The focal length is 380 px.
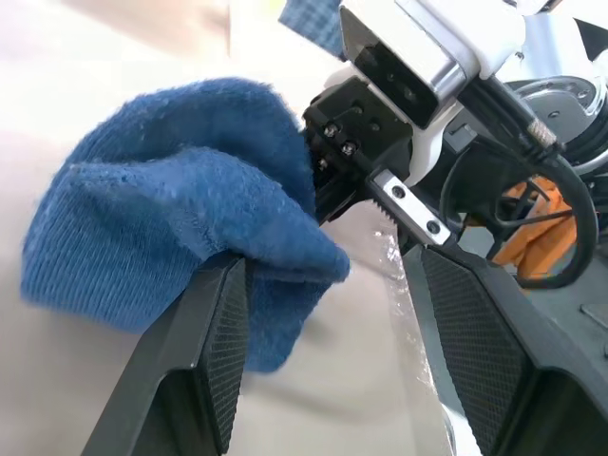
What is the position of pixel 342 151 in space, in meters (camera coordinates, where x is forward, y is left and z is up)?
(0.142, -0.014, 0.029)

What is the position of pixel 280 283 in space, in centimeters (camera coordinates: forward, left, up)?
(11.9, 0.8, -1.7)

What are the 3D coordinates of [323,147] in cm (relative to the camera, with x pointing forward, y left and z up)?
(14.7, -0.7, 3.2)

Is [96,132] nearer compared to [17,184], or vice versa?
[96,132]

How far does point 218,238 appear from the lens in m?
0.10

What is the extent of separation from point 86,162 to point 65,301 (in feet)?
0.12

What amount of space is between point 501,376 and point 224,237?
2.63 inches

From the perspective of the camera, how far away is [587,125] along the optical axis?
0.670 feet

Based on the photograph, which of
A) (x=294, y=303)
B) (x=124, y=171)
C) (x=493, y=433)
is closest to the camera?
(x=493, y=433)

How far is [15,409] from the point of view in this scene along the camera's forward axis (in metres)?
0.10

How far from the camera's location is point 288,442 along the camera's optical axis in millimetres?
128

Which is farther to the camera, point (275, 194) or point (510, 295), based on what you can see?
point (275, 194)

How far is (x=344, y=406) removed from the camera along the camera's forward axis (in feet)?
0.49

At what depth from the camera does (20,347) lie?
10.1cm

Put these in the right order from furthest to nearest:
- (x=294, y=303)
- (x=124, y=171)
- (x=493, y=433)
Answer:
(x=294, y=303)
(x=124, y=171)
(x=493, y=433)

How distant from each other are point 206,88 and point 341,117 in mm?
60

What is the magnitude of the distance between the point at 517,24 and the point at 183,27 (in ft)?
1.02

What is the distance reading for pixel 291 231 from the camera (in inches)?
4.01

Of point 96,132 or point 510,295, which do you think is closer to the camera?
point 510,295

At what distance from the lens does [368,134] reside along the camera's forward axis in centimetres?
14.0

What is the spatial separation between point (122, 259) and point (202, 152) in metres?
0.04

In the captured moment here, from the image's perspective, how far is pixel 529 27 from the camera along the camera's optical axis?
184mm

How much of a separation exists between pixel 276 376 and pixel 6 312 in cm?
8.9
